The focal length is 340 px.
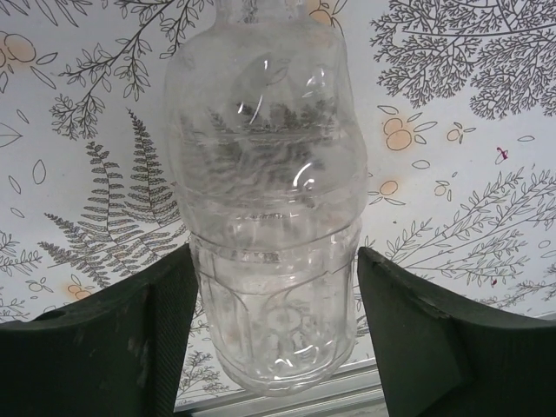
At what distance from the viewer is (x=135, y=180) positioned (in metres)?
0.15

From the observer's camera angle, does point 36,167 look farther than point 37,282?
No

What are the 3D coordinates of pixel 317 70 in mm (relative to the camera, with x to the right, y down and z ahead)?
(16, -52, 128)

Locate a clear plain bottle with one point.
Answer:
(265, 218)

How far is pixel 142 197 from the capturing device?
0.16m

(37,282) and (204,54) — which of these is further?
(37,282)

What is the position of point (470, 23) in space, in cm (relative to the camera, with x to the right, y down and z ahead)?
(7.3, -6.9, 12.5)

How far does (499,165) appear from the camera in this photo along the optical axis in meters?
0.16

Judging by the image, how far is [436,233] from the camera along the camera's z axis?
0.593 ft

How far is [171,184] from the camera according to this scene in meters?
0.15

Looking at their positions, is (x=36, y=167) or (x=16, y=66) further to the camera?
(x=36, y=167)

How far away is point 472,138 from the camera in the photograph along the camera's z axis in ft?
0.50

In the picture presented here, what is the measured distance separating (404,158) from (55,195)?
0.16 meters

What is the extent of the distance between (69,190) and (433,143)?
0.539ft

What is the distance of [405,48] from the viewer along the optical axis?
0.420 feet

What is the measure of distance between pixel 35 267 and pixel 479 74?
0.740ft

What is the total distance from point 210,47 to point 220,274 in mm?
85

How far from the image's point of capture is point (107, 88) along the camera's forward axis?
128 mm
